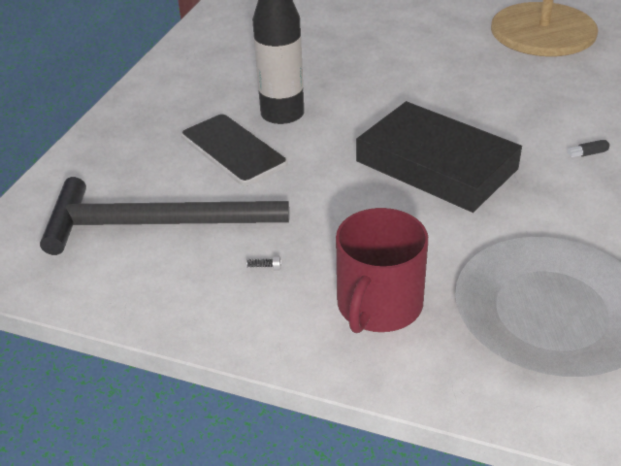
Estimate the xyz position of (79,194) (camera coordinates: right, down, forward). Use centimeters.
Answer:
(-27.2, -4.5, 97.5)

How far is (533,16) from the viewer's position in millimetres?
1288

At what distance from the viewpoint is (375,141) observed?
1008 millimetres

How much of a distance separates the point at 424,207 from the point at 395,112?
155 millimetres

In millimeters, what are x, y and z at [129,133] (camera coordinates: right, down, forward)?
(-241, -133, 1105)

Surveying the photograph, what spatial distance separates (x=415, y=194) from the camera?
985 mm

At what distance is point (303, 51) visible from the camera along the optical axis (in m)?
1.257

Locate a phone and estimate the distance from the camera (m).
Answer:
(234, 149), 1.053 m

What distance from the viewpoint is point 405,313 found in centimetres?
81.1

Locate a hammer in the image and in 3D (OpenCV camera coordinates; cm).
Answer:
(147, 214), at (-18.5, -2.1, 94.2)

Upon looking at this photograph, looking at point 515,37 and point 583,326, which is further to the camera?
point 515,37

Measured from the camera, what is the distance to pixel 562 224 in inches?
36.79

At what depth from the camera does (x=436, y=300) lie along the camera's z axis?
85.1 centimetres

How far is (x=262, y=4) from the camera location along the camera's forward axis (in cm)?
101.4

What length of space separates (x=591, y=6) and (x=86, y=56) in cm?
220.3

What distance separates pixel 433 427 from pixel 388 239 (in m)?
0.206

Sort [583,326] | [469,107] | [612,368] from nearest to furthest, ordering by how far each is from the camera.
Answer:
[612,368]
[583,326]
[469,107]

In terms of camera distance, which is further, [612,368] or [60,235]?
[60,235]

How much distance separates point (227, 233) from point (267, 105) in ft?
0.762
